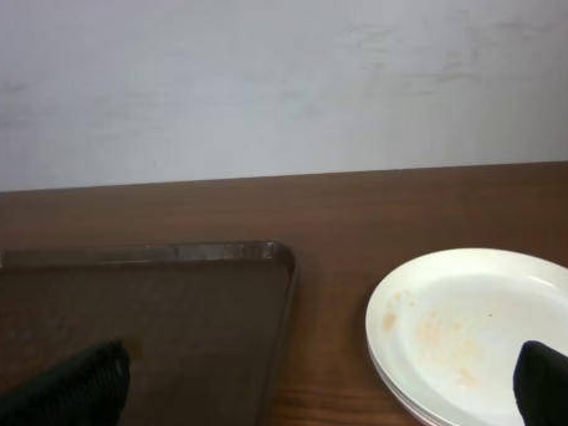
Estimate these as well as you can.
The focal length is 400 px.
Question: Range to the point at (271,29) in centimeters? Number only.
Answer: 53.2

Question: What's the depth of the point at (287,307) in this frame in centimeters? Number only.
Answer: 35.1

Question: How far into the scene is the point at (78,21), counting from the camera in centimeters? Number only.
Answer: 57.9

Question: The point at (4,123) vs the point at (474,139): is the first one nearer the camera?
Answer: No.

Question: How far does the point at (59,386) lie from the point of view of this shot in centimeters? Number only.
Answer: 7.5

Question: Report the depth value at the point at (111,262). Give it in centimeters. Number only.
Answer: 48.0

